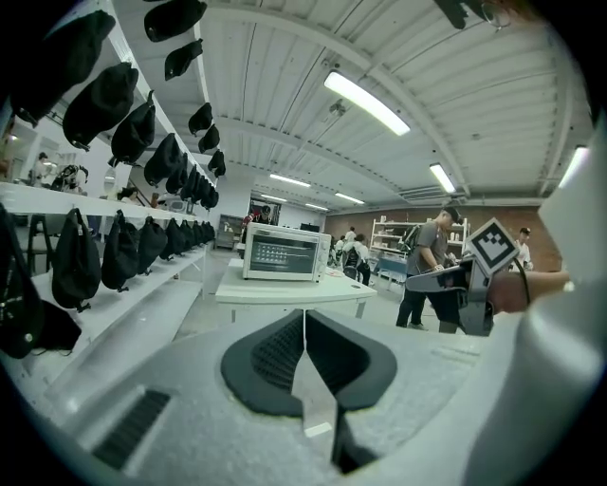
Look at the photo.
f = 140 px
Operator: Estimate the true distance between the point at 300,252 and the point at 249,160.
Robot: 400 cm
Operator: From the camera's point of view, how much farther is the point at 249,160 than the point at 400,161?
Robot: 113 cm
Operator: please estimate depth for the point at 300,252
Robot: 72 cm
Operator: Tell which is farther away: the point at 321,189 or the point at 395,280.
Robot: the point at 321,189
